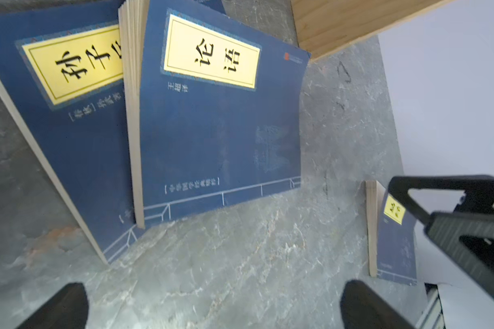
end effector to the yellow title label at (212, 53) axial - 5.3 in
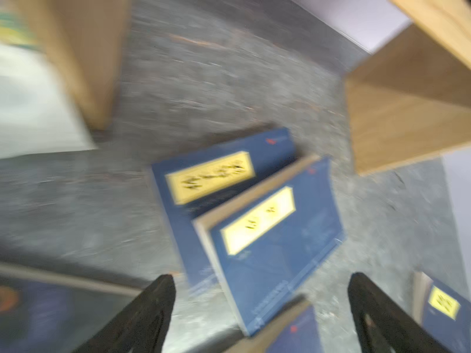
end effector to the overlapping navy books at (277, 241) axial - 4.4 in
